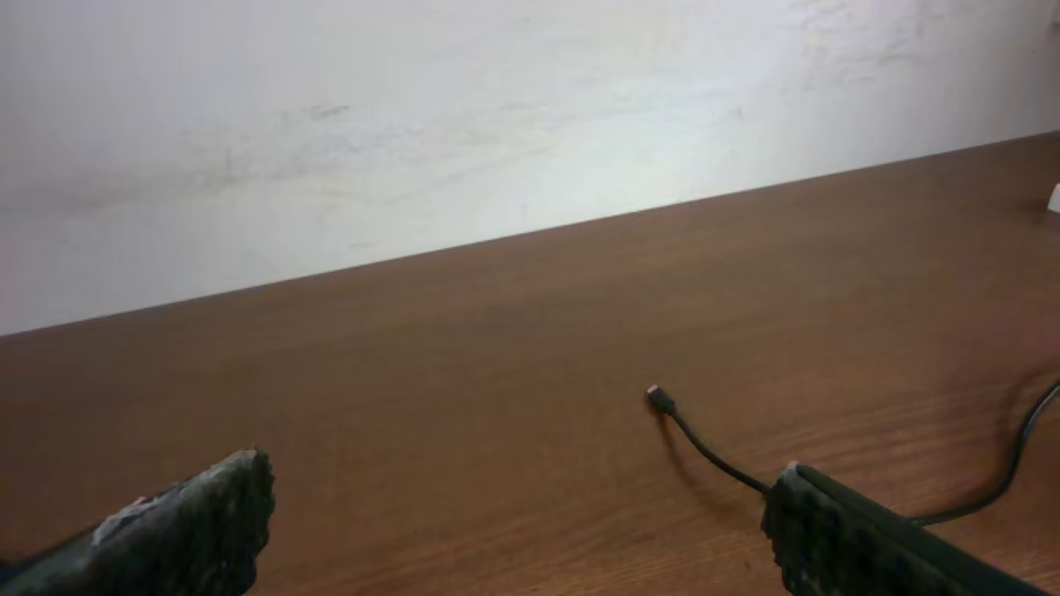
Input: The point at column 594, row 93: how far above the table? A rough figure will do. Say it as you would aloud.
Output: six inches
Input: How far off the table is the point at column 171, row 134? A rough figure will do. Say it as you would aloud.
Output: seven inches
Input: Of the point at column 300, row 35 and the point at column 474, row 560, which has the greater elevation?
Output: the point at column 300, row 35
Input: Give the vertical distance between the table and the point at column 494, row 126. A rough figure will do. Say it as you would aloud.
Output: five inches
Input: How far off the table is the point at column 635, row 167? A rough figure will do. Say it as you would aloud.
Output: two inches
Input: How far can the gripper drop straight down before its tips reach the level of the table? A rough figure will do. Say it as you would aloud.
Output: seven inches
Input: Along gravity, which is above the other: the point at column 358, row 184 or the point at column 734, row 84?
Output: the point at column 734, row 84
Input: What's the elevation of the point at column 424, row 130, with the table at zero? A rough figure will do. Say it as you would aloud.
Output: five inches
